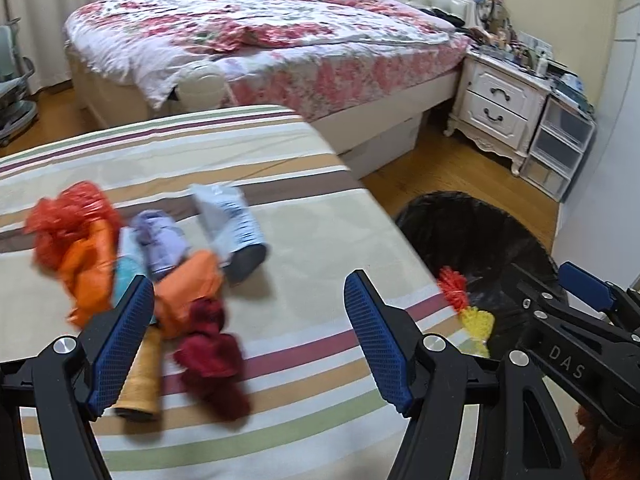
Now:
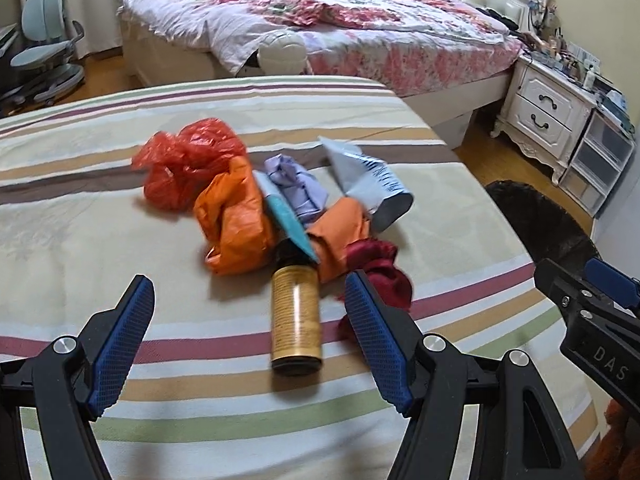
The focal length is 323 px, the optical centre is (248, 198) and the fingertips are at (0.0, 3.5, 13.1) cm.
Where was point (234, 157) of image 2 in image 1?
[96, 221]
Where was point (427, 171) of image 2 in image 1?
[315, 205]
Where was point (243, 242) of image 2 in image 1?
[92, 304]
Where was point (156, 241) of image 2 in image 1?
[44, 298]
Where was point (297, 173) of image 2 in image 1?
[159, 229]
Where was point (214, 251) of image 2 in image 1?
[74, 311]
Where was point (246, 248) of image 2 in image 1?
[95, 310]
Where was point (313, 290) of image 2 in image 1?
[151, 347]
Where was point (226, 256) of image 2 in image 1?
[81, 316]
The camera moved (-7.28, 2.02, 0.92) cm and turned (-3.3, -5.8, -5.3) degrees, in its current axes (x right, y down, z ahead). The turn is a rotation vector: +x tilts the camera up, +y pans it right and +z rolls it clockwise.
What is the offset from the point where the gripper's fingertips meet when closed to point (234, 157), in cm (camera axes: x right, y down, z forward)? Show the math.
Match in image 1: (96, 221)
Lens distortion: too large to triangulate
Depth ≈ 19.5 cm
Right of the camera = (x - centre x) · depth / focal length = (234 - 248) · 19.5 / 323 = -0.8 cm
Down from the camera = (y - centre y) · depth / focal length = (157 - 198) · 19.5 / 323 = -2.5 cm
From the fingertips = (right, down, depth) - fingertips = (-0.8, -2.5, 19.5) - (0.0, 3.5, 13.1) = (-0.8, -6.0, 6.4) cm
Between the fingers? no
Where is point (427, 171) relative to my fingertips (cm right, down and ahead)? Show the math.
Match in image 1: (315, 205)
Lens distortion: too large to triangulate
Depth ≈ 24.7 cm
Right of the camera ≈ 15.4 cm
Down from the camera ≈ -2.3 cm
From the fingertips = (right, down, depth) - fingertips = (15.4, -2.3, 24.7) - (0.0, 3.5, 13.1) = (15.4, -5.8, 11.6) cm
Between the fingers? no
